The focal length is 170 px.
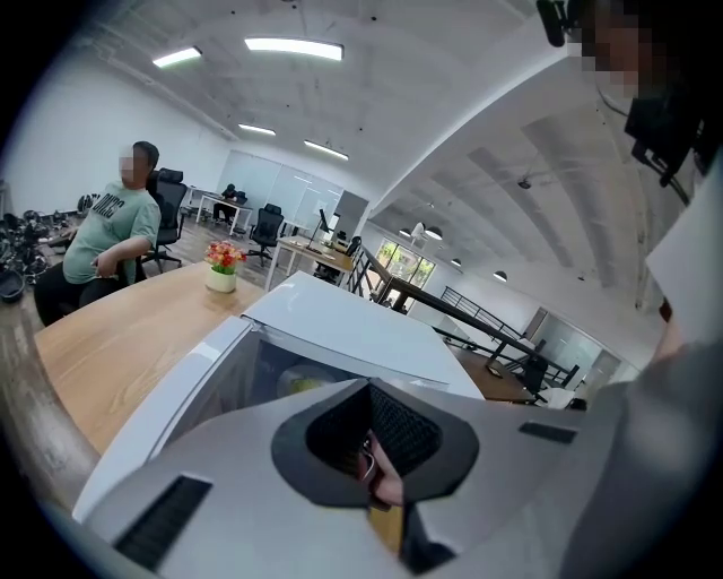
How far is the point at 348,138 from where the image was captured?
319.3 cm

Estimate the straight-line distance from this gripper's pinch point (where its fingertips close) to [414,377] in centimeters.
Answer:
18.6

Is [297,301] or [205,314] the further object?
[205,314]

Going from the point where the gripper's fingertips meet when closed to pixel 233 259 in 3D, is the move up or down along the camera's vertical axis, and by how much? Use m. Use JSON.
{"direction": "up", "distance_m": 0.176}

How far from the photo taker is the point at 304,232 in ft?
15.205

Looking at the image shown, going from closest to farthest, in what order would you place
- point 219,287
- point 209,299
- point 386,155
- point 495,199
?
point 209,299, point 219,287, point 495,199, point 386,155

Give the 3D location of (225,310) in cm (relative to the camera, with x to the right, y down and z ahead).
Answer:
(-49.3, 6.4, 50.9)

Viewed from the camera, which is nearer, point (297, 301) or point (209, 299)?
point (297, 301)

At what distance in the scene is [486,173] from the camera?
7.832ft

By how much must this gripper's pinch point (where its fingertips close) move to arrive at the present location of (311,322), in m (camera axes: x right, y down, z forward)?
(-0.091, -0.005, 0.151)

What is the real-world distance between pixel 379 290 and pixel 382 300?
0.438 ft

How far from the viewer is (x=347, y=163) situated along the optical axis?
421.0 centimetres

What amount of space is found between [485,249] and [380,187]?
13.613ft

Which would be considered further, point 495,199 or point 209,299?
point 495,199

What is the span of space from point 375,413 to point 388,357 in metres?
0.178

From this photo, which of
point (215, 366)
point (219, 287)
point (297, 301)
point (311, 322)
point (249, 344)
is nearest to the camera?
point (215, 366)

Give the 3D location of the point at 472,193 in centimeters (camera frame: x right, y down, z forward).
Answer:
(246.9, -223.9, 316.4)

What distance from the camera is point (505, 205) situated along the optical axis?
2.814 m

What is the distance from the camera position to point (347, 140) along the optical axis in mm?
3285

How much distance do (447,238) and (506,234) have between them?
7.012 ft

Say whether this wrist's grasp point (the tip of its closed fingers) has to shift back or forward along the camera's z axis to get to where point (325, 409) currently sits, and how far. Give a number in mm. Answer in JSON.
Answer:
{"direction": "back", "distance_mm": 40}

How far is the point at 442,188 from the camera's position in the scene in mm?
3619

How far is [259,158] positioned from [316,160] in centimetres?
170.7

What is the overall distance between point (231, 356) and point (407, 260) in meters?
5.869

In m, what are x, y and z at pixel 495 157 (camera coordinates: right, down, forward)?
(2.156, -2.214, 1.934)

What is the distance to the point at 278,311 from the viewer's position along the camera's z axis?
0.245m

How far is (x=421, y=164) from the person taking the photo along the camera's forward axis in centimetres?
151.2
